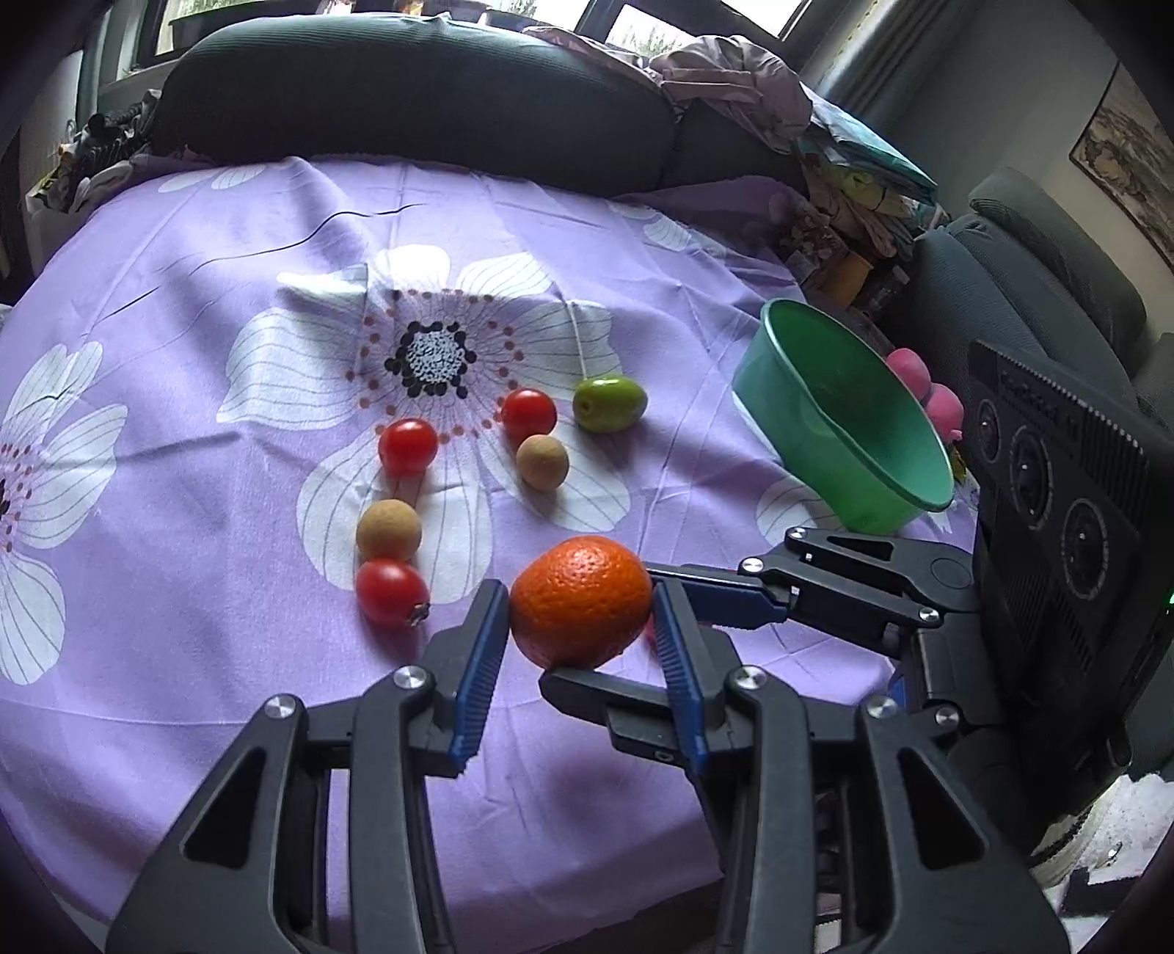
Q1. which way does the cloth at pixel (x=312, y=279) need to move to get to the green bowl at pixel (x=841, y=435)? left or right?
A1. right

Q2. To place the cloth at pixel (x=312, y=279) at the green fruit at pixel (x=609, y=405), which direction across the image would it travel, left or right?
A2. right

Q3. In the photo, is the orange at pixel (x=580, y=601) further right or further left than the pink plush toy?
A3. left

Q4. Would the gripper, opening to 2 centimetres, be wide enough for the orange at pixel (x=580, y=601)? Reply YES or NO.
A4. NO

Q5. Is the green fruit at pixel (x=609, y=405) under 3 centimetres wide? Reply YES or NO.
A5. NO

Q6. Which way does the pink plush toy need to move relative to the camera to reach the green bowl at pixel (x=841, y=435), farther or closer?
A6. closer

